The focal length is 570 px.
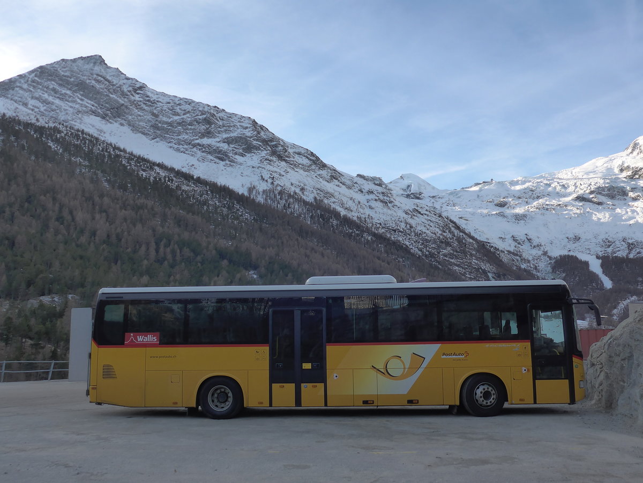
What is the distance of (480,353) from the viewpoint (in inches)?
536

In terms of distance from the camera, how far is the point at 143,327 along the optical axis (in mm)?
13828

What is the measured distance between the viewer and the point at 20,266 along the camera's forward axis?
6362cm

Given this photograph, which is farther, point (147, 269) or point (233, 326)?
point (147, 269)

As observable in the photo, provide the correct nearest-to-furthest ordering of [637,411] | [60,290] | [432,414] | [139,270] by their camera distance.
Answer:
[637,411] → [432,414] → [60,290] → [139,270]

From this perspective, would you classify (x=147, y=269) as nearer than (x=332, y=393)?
No

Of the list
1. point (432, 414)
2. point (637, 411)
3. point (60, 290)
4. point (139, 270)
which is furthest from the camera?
point (139, 270)

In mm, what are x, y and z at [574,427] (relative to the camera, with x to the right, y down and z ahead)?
(5250, 3858, 11922)

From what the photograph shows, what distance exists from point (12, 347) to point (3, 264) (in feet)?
98.5

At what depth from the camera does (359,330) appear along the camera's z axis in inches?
542

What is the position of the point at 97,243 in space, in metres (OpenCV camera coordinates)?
(-31.07, 0.26, 79.69)

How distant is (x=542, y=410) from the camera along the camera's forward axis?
48.9ft

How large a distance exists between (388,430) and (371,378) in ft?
6.16

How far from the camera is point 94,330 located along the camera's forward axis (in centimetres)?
1391

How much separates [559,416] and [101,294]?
11.4 m

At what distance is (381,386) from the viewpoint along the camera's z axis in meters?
13.5

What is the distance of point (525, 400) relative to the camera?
1351 cm

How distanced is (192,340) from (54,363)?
74.0 feet

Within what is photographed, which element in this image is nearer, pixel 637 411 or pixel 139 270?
pixel 637 411

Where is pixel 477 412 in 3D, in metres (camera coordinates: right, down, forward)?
(3.68, 4.03, 13.56)

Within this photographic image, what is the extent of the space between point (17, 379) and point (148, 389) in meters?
20.8

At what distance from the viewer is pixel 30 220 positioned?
77500mm

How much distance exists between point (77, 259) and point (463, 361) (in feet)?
213
